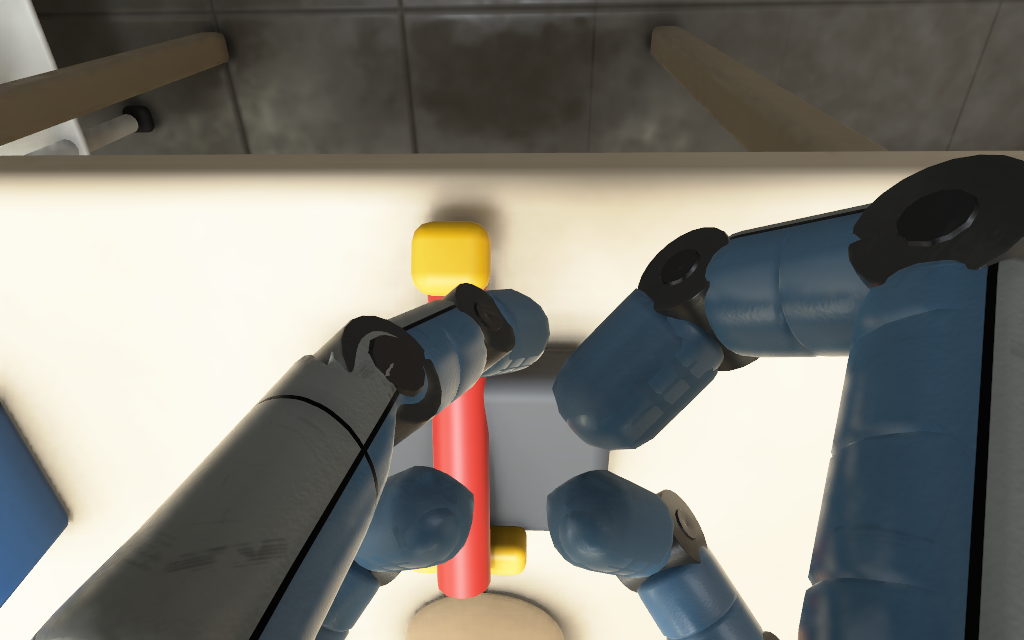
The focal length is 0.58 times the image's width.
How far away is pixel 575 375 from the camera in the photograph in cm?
9.1

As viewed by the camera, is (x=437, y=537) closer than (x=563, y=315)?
Yes

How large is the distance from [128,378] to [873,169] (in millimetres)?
366

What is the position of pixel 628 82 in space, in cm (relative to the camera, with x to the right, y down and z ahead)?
(18.9, -38.6, 97.6)

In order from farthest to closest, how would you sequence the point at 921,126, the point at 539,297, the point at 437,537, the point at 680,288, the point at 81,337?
the point at 921,126 → the point at 81,337 → the point at 539,297 → the point at 437,537 → the point at 680,288

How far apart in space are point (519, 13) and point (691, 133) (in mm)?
343

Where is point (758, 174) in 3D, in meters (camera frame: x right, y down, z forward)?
(0.103, -0.061, 0.250)

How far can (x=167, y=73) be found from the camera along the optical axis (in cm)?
81.2

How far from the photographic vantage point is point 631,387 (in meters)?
0.087

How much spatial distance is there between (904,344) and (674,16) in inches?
39.76

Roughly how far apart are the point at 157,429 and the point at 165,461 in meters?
0.025

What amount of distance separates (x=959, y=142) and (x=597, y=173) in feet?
3.482

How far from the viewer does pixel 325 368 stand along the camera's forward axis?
75 mm

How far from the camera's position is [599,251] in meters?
0.262

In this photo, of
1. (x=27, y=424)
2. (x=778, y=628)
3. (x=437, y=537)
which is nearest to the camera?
(x=437, y=537)

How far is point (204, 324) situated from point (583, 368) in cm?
25.6

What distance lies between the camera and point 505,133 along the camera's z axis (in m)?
1.027

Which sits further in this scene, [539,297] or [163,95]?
[163,95]

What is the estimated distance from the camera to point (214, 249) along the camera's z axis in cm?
26.9

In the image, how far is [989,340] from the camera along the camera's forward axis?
50 millimetres

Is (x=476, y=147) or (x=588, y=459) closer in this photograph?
(x=588, y=459)

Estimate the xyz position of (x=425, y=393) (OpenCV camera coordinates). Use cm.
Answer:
(-1.2, 1.0, 8.4)

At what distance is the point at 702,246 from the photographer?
8.9 cm
